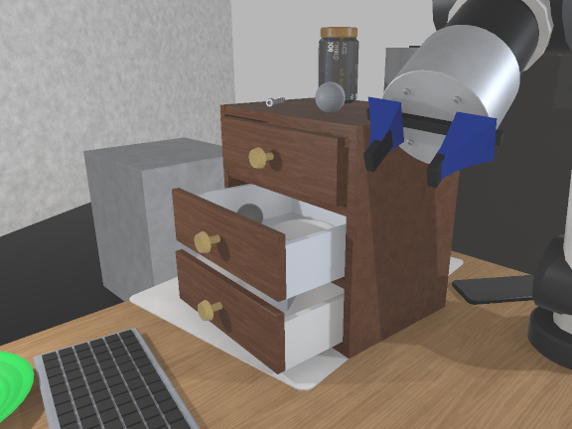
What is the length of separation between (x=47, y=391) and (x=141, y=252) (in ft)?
4.746

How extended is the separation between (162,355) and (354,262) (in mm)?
285

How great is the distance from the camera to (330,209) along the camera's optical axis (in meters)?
0.605

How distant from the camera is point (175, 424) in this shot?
510mm

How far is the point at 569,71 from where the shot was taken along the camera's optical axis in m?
0.930

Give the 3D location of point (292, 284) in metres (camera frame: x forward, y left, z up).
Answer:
(0.567, -0.008, -0.081)

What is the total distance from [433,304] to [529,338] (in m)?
0.139

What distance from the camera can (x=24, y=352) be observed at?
672mm

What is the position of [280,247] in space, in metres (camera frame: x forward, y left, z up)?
(0.539, 0.005, -0.037)

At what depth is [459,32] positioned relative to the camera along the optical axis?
32.4 centimetres

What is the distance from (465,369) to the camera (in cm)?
61.0

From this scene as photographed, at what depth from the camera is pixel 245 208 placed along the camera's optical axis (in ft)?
2.486

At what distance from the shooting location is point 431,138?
337 mm

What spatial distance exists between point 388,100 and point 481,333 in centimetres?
48.6

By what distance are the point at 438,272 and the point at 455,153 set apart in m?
0.466

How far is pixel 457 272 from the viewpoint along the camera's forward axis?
881mm

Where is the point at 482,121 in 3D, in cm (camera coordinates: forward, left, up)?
(29.2, -11.9, 5.6)
